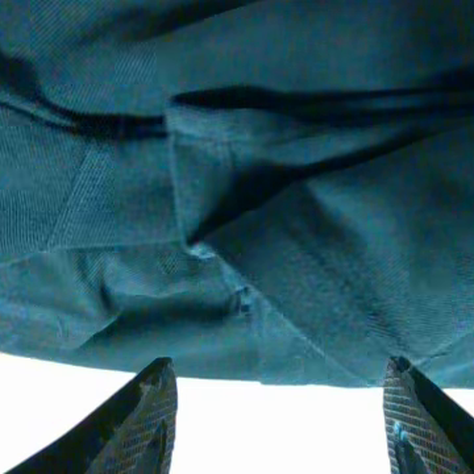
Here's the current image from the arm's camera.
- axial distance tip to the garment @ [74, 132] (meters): 0.053
